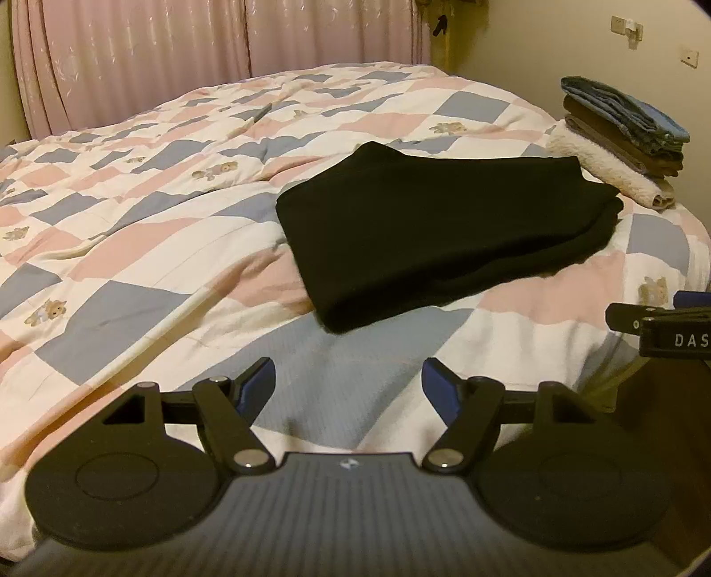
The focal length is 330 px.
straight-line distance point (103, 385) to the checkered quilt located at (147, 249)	180 millimetres
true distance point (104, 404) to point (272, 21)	1991 millimetres
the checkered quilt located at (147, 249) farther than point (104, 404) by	138 millimetres
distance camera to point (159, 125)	832 millimetres
